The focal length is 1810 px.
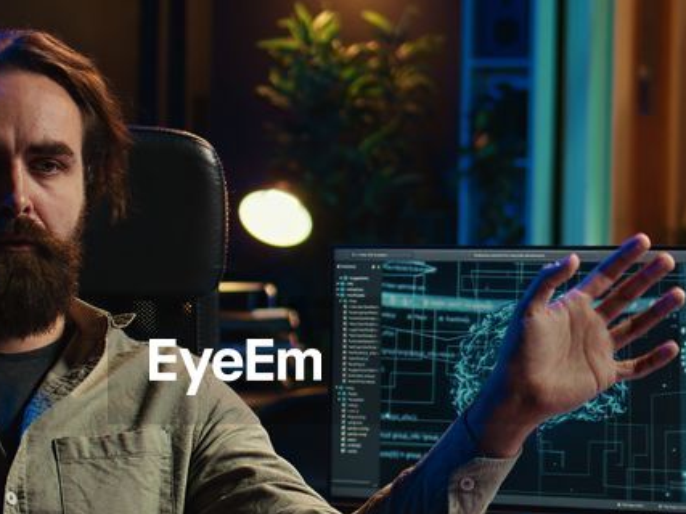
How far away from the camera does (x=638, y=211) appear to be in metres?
6.66

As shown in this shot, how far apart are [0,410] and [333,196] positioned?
10.5ft

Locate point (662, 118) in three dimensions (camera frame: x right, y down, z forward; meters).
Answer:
(1.21, -0.52, 6.82)

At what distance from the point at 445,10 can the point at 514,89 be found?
0.33m

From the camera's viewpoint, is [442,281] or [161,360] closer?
[161,360]

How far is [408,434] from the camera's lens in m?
2.41

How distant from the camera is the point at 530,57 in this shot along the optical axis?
5.36m

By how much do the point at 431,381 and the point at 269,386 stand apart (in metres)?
1.86

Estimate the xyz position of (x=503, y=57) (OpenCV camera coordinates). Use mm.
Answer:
(477, -591, 5375)

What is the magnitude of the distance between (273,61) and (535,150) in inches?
33.4

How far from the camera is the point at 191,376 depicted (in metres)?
1.92

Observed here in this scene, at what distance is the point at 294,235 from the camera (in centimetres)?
484

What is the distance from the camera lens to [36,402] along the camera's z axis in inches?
71.5

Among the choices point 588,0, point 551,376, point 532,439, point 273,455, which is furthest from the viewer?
point 588,0

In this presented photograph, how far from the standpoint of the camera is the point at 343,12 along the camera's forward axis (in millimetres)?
5528

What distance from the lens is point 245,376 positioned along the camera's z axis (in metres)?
4.23

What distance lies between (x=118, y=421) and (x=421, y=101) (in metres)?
3.51

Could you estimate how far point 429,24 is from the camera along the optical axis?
18.0 ft

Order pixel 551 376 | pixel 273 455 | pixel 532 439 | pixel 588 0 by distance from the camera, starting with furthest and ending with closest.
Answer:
pixel 588 0 > pixel 532 439 > pixel 273 455 > pixel 551 376

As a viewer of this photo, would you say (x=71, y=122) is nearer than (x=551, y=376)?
No

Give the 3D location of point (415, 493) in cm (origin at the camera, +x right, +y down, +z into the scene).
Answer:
(7, 22, 167)

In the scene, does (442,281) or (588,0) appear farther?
(588,0)

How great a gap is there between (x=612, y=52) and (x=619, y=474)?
135 inches
